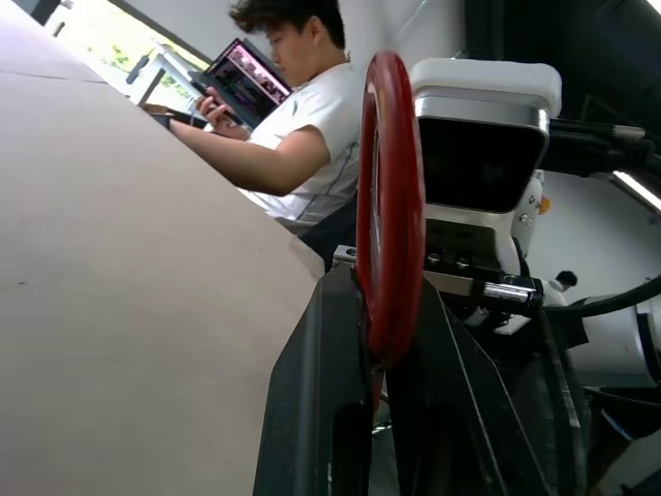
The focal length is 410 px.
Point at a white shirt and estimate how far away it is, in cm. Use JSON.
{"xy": [326, 103], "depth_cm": 89.8}
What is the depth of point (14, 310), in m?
0.185
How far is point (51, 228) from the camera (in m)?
0.242
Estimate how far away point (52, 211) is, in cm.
25.5
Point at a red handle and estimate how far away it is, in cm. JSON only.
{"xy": [390, 186], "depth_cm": 5.9}
